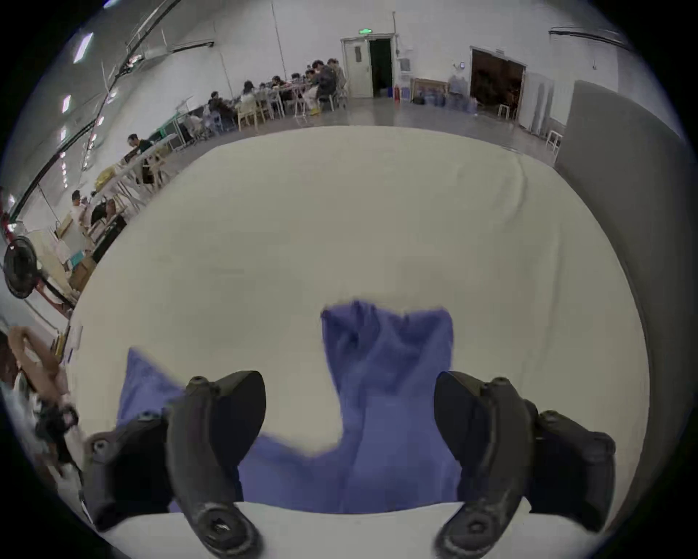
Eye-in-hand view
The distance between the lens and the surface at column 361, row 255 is 12.1 inches.
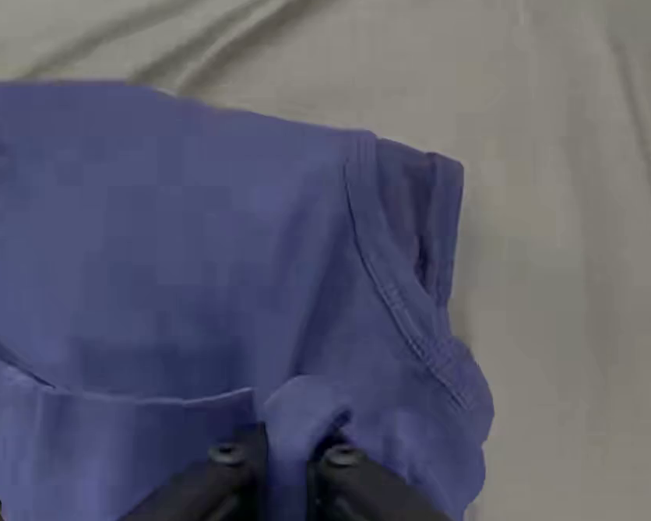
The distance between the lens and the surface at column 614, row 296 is 7.4 inches.
